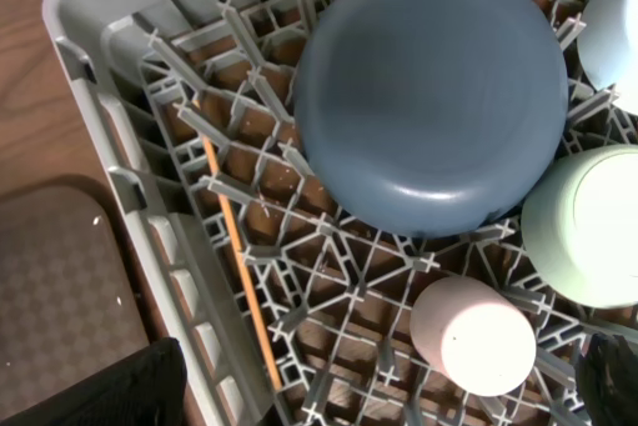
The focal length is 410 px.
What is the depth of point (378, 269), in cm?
34.0
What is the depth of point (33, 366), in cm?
33.7
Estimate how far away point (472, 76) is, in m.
0.25
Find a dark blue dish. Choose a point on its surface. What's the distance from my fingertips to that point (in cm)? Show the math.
Where the fingertips would meet: pixel (375, 371), depth ~ 9.5 cm
Dark blue dish: pixel (431, 113), depth ~ 25.2 cm
Forward = object depth - fingertip depth = 25.2 - 9.5 = 15.7 cm
Right of the fingertips ~ 3.5 cm
Down from the fingertips ~ -10.3 cm
Straight-line distance = sqrt(forward**2 + right**2 + down**2) = sqrt(15.7**2 + 3.5**2 + (-10.3)**2) = 19.1 cm
